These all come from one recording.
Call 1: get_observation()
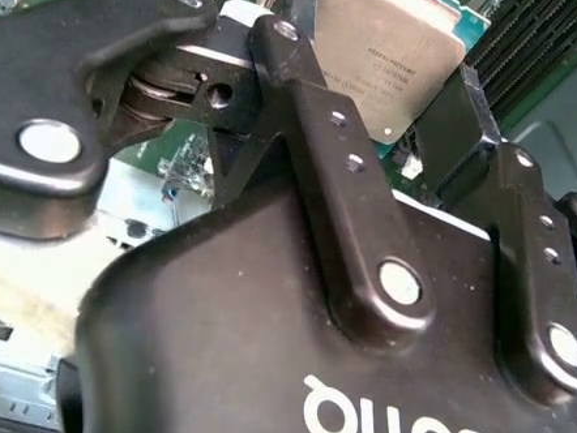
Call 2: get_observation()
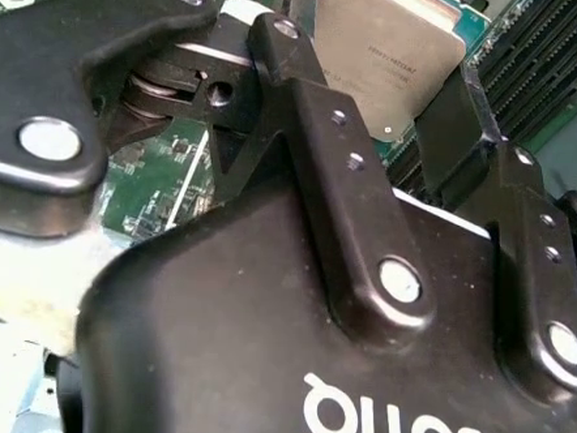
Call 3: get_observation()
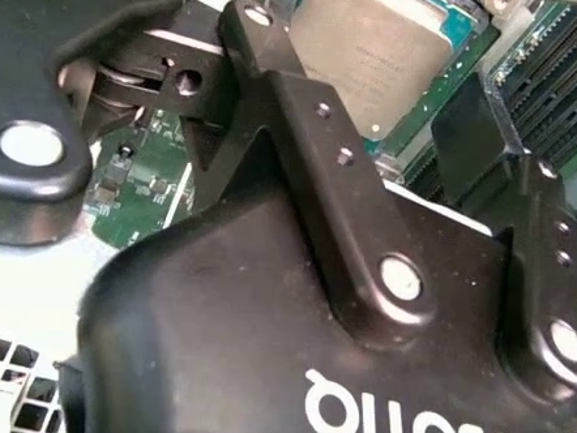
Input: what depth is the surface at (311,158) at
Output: 84 mm or so.
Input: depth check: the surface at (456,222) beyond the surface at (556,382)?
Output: Yes
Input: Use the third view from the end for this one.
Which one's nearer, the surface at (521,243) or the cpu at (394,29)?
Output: Looks like the surface at (521,243).
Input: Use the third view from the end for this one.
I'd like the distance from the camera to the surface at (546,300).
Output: That's 86 mm.
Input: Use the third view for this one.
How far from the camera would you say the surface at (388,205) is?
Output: It's roughly 84 mm from the lens.
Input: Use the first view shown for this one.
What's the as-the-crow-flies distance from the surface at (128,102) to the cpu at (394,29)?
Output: Approximately 79 mm.
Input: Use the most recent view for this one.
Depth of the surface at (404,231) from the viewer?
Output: It's about 81 mm away.
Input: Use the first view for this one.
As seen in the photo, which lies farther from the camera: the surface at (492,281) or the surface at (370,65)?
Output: Probably the surface at (370,65).
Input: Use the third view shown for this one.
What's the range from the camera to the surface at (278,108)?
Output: 92 mm from the camera.
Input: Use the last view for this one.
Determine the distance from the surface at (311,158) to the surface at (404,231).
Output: Best guess: 19 mm.
